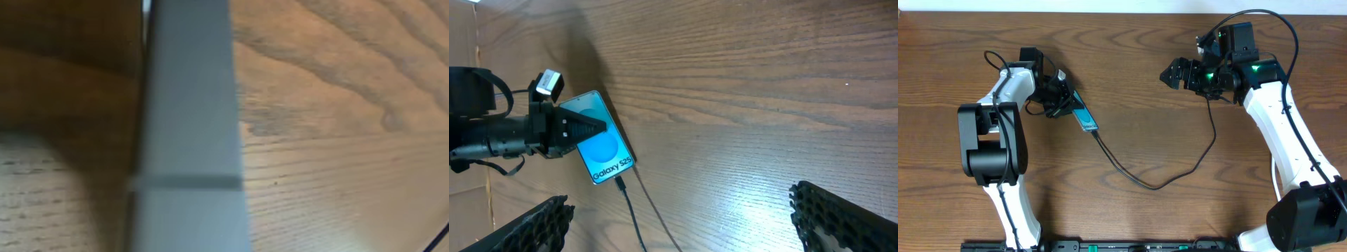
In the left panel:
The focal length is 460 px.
<question>Say the depth of pixel (x=335, y=230). Report lengths in mm.</question>
<answer>238 mm.</answer>
<question>the depth at pixel (x=109, y=117) in mm?</question>
<answer>91 mm.</answer>
<question>distance from camera to pixel (x=6, y=42) in mm?</question>
<answer>67 mm.</answer>
<question>What distance is there between pixel (x=109, y=117) and pixel (x=321, y=179) in mm?</question>
<answer>115 mm.</answer>
<question>how about pixel (x=321, y=179), is it farther than 420 mm from the camera</question>
<answer>No.</answer>
<question>depth of pixel (x=315, y=35)
Report lengths in mm.</question>
<answer>121 mm.</answer>
